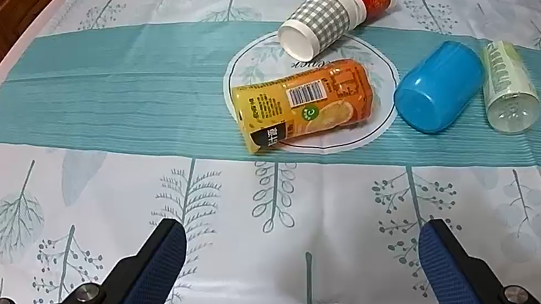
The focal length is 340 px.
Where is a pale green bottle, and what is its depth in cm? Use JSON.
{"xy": [507, 85], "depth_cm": 31.7}
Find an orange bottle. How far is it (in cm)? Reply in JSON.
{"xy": [304, 104], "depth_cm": 29.8}
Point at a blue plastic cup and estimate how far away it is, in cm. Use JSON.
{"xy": [440, 94], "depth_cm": 31.3}
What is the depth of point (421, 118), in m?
0.330
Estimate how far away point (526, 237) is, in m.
0.272
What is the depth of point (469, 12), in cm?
51.0
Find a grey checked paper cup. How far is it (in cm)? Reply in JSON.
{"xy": [319, 22], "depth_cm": 37.6}
